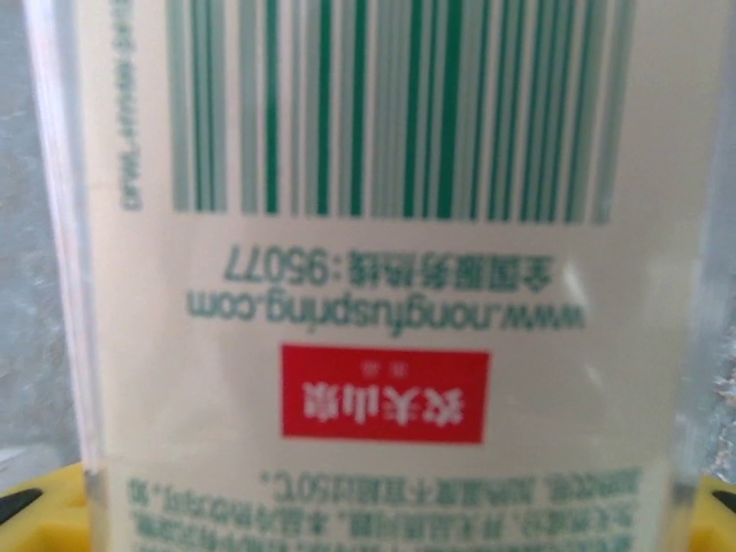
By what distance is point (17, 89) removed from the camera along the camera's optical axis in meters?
0.161

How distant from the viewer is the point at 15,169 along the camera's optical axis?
16.5 cm

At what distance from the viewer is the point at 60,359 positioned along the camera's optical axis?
163mm

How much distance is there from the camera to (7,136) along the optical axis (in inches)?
6.53

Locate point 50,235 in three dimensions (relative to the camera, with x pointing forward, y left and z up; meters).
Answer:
(0.161, 0.116, 0.013)

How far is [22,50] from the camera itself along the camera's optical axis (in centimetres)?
15.9

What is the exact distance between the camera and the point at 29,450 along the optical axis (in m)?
0.175

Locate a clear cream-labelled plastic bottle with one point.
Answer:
(380, 288)

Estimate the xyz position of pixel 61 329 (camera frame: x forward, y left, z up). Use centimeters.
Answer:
(16.2, 11.3, -2.1)

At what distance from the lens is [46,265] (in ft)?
0.534

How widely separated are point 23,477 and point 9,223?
101mm

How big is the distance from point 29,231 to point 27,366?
0.052 metres

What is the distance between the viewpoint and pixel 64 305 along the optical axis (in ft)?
0.517
